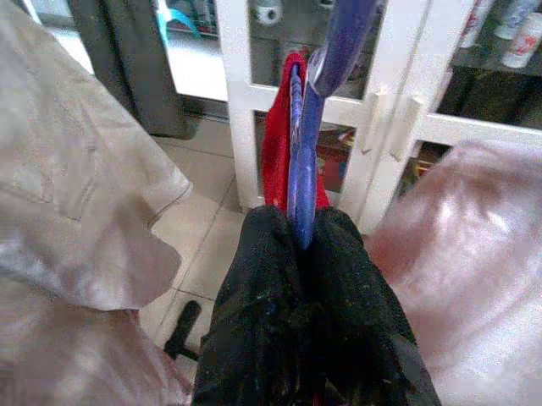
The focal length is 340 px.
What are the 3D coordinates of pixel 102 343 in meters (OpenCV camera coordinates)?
(-0.165, 0.142, 0.335)

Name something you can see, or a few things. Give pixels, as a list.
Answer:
- purple hanger (309, 111)

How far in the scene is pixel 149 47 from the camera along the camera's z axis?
1018 mm

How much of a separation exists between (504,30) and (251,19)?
446mm

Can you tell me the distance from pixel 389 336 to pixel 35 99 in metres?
0.351

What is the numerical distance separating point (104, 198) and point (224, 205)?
31.28 inches

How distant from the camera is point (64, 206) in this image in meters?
0.302

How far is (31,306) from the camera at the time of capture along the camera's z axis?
10.69 inches

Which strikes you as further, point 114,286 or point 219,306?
point 114,286

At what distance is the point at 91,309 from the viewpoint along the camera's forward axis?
33.8cm

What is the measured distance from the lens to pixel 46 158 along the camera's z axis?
292mm

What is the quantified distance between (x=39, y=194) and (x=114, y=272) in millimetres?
124

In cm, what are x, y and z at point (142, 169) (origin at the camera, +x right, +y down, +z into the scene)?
(-17.7, -4.1, 47.3)

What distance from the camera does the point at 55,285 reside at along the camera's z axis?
284 millimetres

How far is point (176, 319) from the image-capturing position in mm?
925

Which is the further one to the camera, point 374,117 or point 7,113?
point 374,117

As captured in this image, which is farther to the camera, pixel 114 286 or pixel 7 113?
pixel 114 286

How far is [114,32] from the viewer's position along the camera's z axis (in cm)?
98.7
